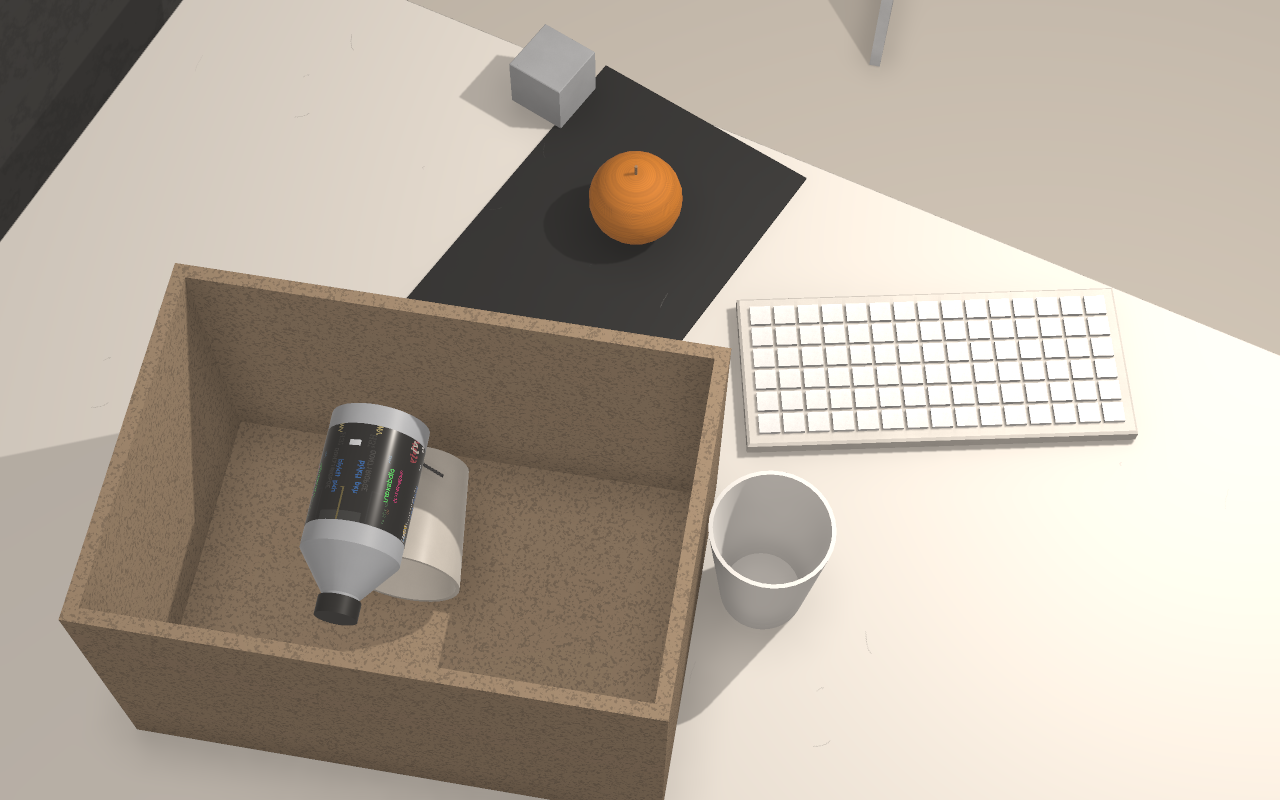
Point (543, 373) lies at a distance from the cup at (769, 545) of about twenty-three centimetres.
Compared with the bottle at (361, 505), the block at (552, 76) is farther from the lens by twenty-nine centimetres.
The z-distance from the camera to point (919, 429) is one hundred forty-nine centimetres.
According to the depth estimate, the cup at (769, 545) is one hundred forty-four centimetres from the camera.
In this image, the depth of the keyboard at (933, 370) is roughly one hundred fifty-one centimetres.
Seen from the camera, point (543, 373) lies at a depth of one hundred thirty-four centimetres.
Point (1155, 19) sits two hundred sixty-one centimetres from the camera.
